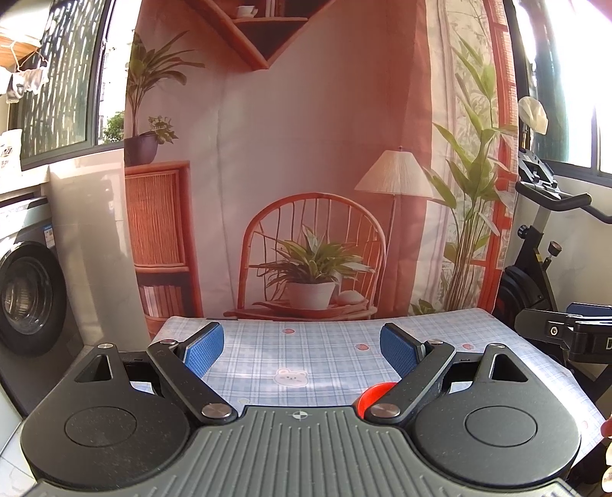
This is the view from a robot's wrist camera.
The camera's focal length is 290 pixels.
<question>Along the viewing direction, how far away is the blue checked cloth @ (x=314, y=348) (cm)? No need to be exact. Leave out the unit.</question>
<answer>63</answer>
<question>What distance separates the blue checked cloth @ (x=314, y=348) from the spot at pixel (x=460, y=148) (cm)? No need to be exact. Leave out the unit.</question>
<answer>71</answer>
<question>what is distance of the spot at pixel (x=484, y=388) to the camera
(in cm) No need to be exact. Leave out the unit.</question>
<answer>6</answer>
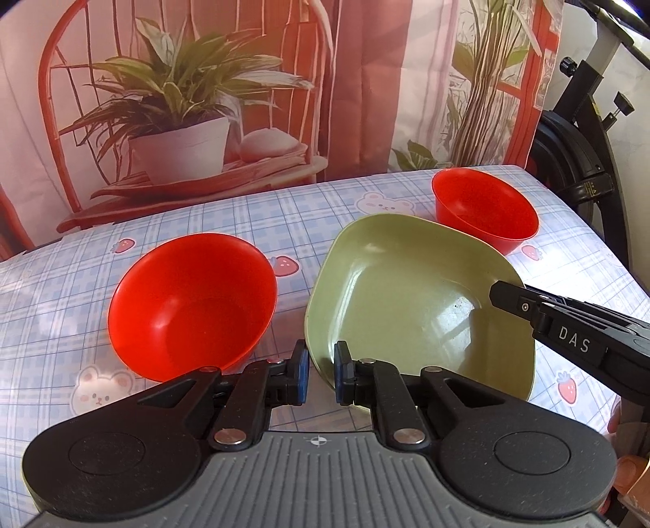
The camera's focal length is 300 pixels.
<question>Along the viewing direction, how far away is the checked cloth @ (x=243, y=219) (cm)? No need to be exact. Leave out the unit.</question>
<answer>31</answer>
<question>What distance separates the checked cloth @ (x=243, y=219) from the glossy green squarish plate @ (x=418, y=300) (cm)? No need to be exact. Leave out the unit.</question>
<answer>20</answer>
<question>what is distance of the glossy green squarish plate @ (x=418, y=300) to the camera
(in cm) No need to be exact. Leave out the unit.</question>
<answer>19</answer>
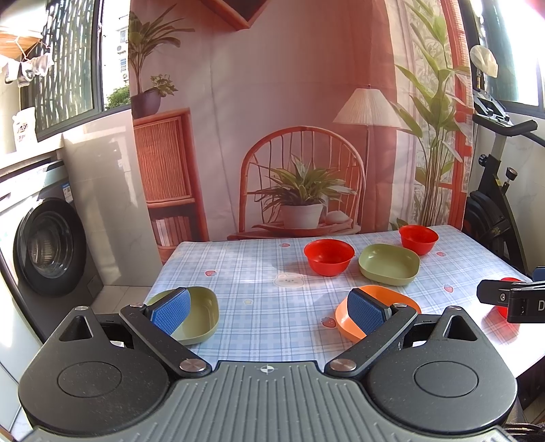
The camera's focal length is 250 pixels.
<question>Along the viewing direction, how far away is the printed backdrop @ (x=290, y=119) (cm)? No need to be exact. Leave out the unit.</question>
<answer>72</answer>
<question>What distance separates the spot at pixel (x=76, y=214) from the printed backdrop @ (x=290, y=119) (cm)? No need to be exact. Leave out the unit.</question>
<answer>119</answer>
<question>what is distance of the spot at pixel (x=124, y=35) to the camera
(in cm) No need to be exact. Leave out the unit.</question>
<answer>93</answer>
